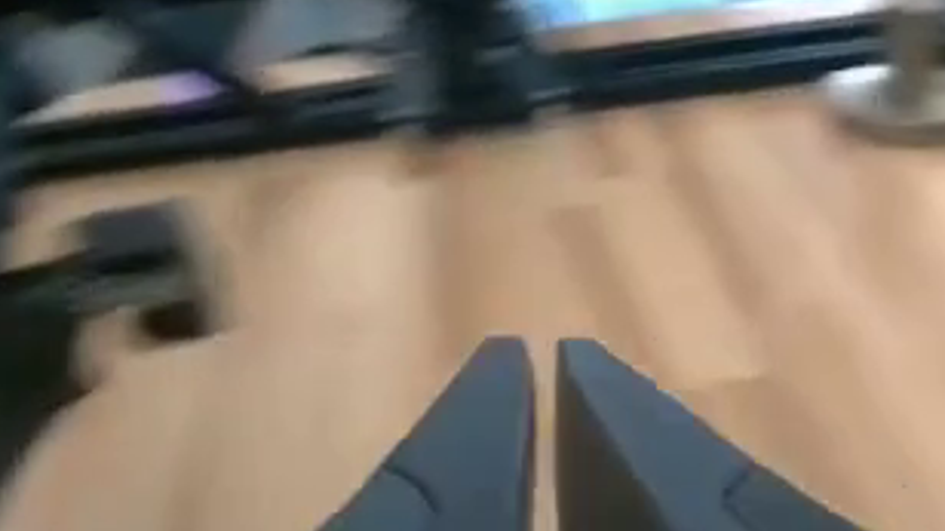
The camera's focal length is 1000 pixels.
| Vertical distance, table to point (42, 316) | 6.4 inches |
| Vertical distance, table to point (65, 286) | 6.7 inches |
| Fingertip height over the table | 9.4 inches |
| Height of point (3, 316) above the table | 6.6 inches |
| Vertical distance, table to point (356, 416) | 0.0 inches |
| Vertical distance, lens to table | 12.3 inches |
